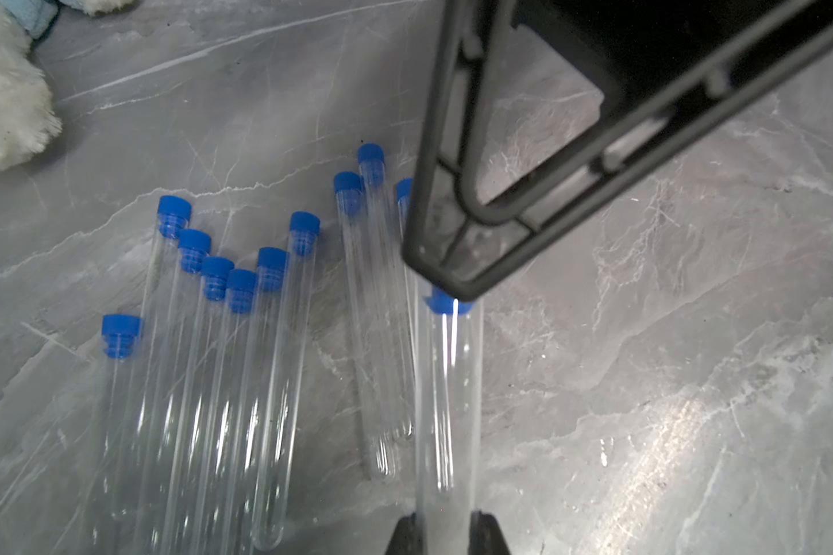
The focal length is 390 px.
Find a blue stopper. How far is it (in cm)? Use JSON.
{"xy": [240, 279], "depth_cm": 21.3}
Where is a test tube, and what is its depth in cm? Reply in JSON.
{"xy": [179, 511], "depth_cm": 18.7}
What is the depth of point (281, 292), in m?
0.21
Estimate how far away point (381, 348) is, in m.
0.21
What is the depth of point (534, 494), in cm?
18.6
